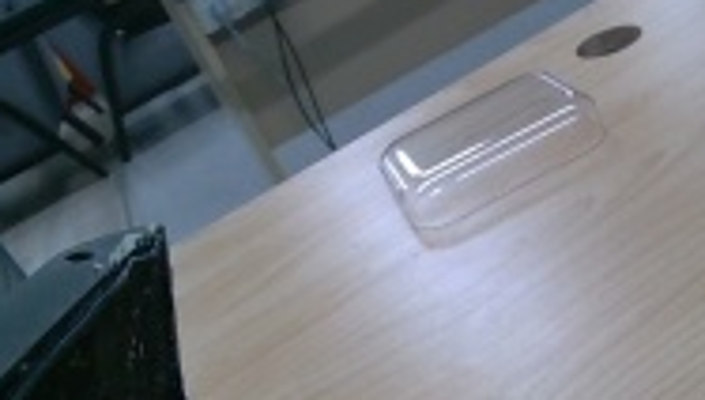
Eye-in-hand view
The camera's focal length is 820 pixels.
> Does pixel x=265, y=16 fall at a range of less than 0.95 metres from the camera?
No
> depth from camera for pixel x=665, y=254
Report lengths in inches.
It's roughly 14.5 inches from the lens.
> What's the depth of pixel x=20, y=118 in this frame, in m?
Somewhere near 2.975 metres.
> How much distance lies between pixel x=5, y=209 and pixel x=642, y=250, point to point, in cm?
About 334.7 centimetres.
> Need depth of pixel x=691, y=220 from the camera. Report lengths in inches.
I'd estimate 15.0 inches.
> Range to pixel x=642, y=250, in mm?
It's about 379 millimetres away.
